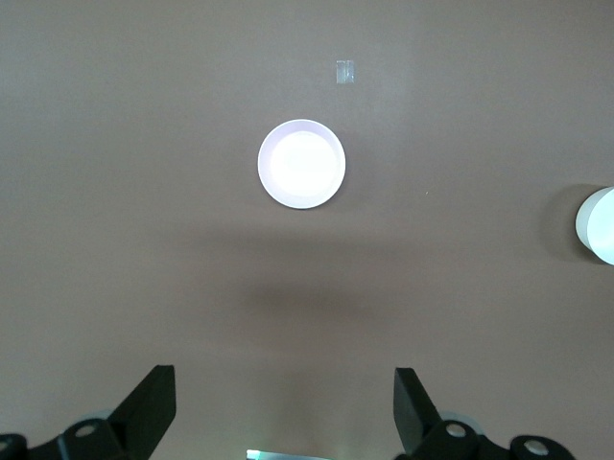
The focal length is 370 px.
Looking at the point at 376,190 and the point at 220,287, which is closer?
the point at 376,190

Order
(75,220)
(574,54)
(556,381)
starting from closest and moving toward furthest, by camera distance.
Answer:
1. (574,54)
2. (75,220)
3. (556,381)

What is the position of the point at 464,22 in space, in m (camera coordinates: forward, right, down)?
(0.495, 0.208, -0.285)

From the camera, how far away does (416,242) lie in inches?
22.29

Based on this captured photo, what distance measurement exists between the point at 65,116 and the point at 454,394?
0.746 meters

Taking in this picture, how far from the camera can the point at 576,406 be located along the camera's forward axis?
0.620 m

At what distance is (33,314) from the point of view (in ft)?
1.996

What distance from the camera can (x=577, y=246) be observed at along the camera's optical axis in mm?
563

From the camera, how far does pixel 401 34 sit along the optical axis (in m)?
0.500

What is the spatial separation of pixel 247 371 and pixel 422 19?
58.8 centimetres

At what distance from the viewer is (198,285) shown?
1.928ft

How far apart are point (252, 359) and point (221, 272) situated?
157 millimetres

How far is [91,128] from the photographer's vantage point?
1.771ft

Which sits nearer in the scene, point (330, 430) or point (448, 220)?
point (448, 220)

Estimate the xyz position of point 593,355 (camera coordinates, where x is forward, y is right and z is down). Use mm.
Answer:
(601, 462, 197)

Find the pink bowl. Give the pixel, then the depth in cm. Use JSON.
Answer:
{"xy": [300, 164], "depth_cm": 54.0}

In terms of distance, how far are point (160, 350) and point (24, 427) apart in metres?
0.304

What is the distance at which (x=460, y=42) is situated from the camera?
0.500 m
